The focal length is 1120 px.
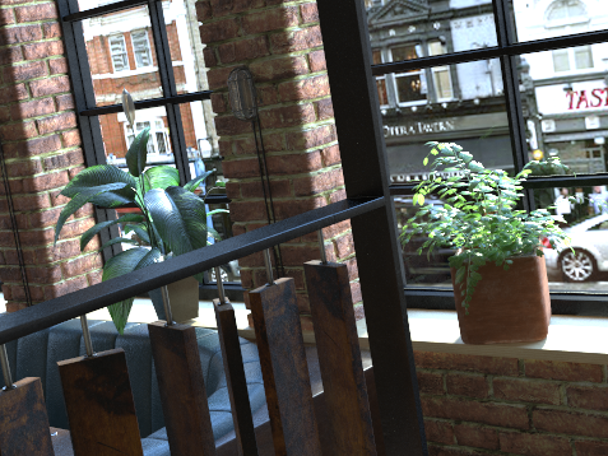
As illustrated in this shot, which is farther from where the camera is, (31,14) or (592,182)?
(31,14)

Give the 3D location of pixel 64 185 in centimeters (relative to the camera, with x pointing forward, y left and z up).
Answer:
(393, 85, 15)

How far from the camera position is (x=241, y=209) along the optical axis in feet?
10.6

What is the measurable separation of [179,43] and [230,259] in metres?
2.67

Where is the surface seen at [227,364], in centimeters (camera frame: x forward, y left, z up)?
(107, 7, -13)

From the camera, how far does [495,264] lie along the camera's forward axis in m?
2.75

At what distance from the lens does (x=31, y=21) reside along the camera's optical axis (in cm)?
381

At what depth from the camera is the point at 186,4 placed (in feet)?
11.7

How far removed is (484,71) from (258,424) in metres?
1.11

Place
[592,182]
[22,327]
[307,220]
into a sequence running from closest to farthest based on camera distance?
[22,327], [307,220], [592,182]

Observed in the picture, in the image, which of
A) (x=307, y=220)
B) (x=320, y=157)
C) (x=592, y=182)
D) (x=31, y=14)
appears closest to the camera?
(x=307, y=220)

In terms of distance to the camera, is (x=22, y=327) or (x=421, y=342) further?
(x=421, y=342)

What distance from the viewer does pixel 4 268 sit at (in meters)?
4.03

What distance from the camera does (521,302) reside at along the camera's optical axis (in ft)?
9.04

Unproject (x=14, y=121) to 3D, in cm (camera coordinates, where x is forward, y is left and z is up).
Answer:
(382, 100, 37)

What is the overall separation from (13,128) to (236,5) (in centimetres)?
113

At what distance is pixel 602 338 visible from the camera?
2728 mm

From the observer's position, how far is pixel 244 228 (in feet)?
10.6

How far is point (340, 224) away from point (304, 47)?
0.50 meters

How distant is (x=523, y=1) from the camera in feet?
9.48

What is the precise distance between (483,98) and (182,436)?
6.95 ft

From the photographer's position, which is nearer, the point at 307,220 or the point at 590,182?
the point at 307,220

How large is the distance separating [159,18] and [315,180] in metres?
0.96
